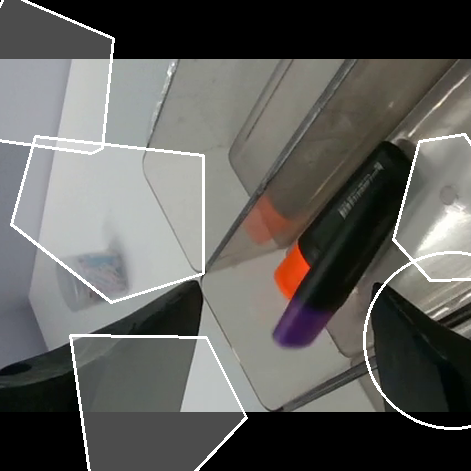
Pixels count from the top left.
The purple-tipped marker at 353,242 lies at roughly 0.202 meters from the camera.
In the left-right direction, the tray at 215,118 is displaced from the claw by 0.045 meters to the left.
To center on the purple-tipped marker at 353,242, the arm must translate right.
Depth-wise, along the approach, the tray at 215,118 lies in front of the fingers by 0.128 meters.
